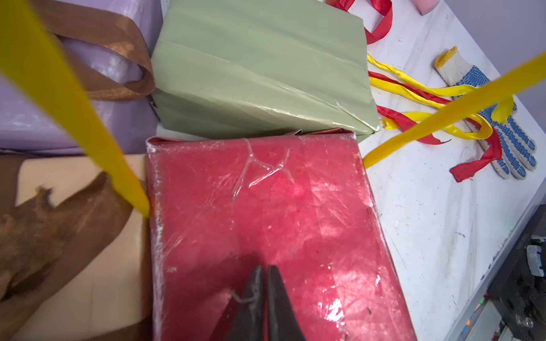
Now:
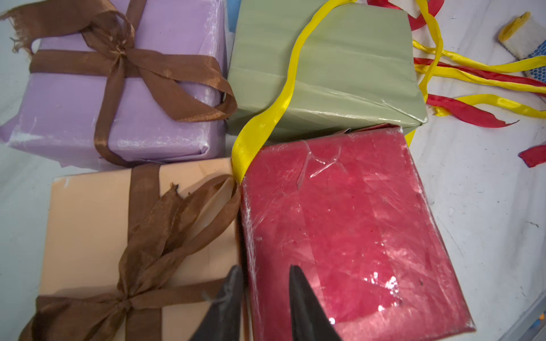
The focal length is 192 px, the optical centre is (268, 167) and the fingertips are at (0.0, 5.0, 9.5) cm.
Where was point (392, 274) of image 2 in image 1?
[339, 303]
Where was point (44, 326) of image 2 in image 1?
out of view
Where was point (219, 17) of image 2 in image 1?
out of view
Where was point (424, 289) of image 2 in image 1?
[372, 319]
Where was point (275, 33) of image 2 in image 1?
[221, 11]
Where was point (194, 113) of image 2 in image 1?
[85, 87]
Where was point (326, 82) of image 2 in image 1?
[278, 75]
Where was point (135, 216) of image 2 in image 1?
out of view
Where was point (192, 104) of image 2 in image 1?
[80, 73]
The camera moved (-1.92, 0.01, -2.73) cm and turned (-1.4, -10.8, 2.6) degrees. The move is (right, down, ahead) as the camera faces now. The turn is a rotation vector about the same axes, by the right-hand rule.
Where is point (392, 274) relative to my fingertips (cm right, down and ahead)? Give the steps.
Same point in image 1: (339, 303)
Lens distortion: small
With the camera's turn undone = (339, 303) rotated by (1.4, 10.8, -2.6) degrees = (389, 304)
Disparity in y = 304 - 274 = 30 px
Pixels from centre = 304 - 167 = 137 px
Depth = (focal length × move down - pixels from centre × move ahead) / disparity = (192 × 0.01 - 137 × (-2.73)) / 30 = (1.92 - (-374.01)) / 30 = 375.93 / 30 = 12.5 cm
Right of the camera ≈ 8.1 cm
Down from the camera ≈ 6.5 cm
Offset = (right, down, depth) - fingertips = (8.1, 6.5, 12.5) - (0.0, 5.0, 9.5) = (8.1, 1.5, 3.0) cm
Would closing now pinch that exact spot? no
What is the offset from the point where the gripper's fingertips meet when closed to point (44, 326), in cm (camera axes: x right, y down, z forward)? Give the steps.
Same point in image 1: out of view, so can't triangulate
Estimated depth ≈ 10.8 cm
Right of the camera ≈ -12.6 cm
Down from the camera ≈ 8.4 cm
Offset = (right, down, depth) - fingertips = (-12.6, 8.4, 10.8) - (0.0, 5.0, 9.5) = (-12.6, 3.4, 1.3) cm
Would closing now pinch that exact spot? no
